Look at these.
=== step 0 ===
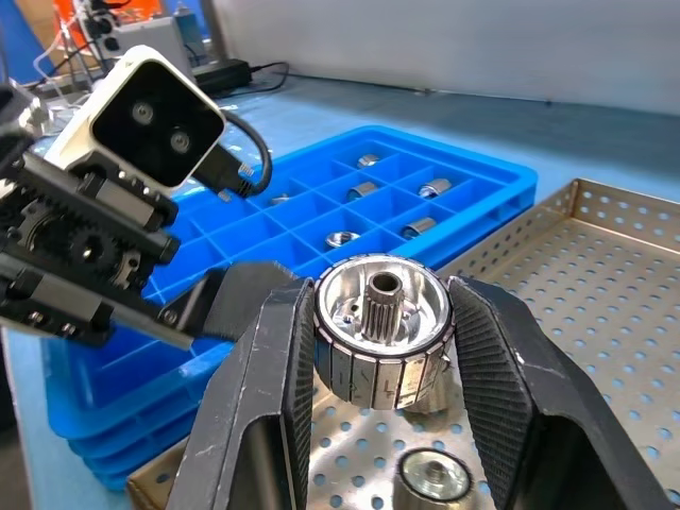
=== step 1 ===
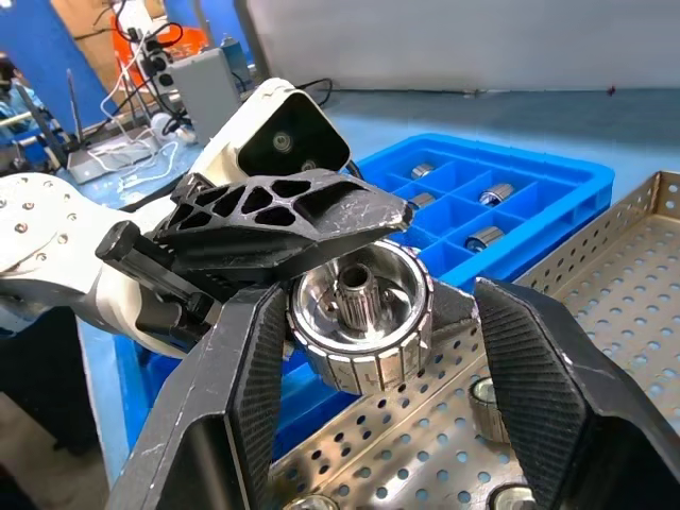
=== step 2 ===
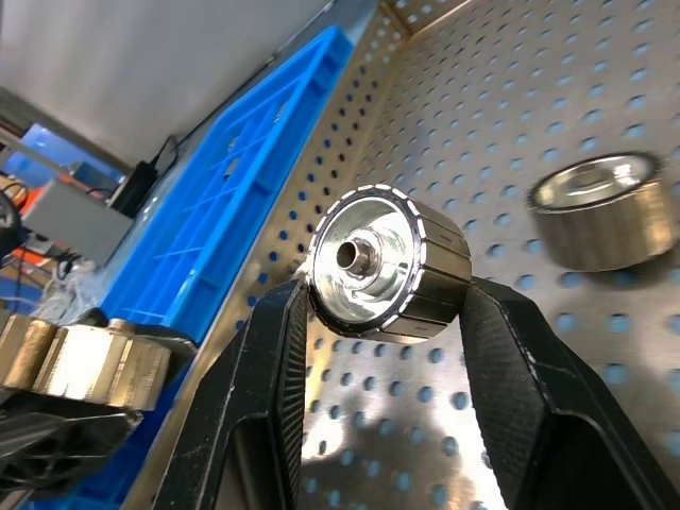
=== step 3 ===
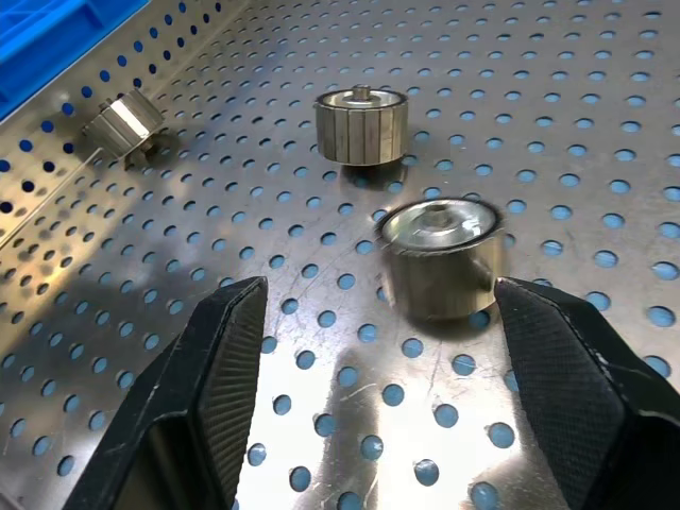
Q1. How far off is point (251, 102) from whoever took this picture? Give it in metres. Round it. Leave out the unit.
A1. 0.24

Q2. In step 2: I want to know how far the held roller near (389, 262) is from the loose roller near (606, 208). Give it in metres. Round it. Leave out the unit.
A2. 0.06

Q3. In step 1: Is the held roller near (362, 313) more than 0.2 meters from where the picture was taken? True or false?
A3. False.

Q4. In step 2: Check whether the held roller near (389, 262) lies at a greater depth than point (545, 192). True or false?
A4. False.

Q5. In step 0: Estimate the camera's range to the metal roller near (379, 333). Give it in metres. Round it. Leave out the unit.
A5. 0.09

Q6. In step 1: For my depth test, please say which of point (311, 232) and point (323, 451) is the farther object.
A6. point (323, 451)

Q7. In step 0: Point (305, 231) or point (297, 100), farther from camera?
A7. point (297, 100)

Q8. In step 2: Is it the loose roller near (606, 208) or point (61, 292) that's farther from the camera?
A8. point (61, 292)

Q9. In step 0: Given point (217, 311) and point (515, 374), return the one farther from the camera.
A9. point (217, 311)

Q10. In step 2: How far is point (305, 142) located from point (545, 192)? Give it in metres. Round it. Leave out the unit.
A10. 0.18

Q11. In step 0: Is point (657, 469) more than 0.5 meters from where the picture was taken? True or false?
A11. False.

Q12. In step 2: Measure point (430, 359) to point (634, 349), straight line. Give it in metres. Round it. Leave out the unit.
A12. 0.07

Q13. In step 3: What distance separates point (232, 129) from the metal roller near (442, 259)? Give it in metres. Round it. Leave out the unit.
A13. 0.16

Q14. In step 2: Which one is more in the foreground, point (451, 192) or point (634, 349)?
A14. point (634, 349)

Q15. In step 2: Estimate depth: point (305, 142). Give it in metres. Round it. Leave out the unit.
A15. 0.27

